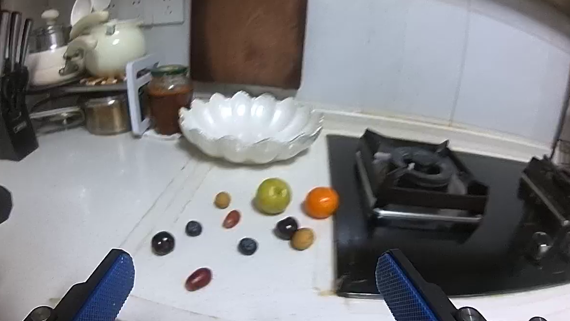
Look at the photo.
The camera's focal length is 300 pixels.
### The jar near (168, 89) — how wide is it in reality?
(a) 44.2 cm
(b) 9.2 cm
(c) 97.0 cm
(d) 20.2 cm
b

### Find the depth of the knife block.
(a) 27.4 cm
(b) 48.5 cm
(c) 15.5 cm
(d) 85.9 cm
b

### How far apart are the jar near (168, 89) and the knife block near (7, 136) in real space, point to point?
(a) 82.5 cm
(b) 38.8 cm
b

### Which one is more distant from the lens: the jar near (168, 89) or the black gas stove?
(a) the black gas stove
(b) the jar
b

